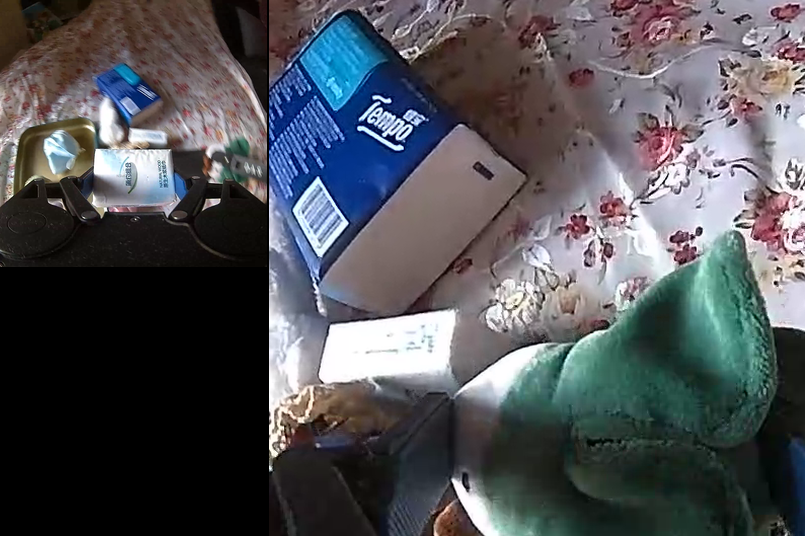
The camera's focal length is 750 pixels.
- How far back from the lens is the blue Tempo tissue box at (373, 190)?
A: 307.4 cm
B: 67.8 cm
C: 31.8 cm
D: 144.3 cm
- C
- Between the small white pack at (387, 344) and the spot at pixel (541, 215), what's closest to the camera?
A: the small white pack at (387, 344)
B: the spot at pixel (541, 215)
- A
- Which is closer to where the photo was taken from, the spot at pixel (645, 487) or the spot at pixel (642, 246)?
A: the spot at pixel (642, 246)
B: the spot at pixel (645, 487)
- B
- what is distance of the spot at pixel (385, 291) to the camera
A: 58.4 cm
B: 34.5 cm
- B
- For this image, is the camera closer to the spot at pixel (295, 213) or not, when compared with the spot at pixel (305, 501)?
A: Yes
B: No
- B
- What distance separates the spot at pixel (537, 334) from the camera?
A: 11.6 cm
B: 19.1 cm
C: 7.0 cm
D: 31.4 cm
- D
- Length of the straight line joining the small white pack at (387, 344) and the blue Tempo tissue box at (373, 190)?
A: 10.7 cm
B: 16.8 cm
C: 6.9 cm
- C
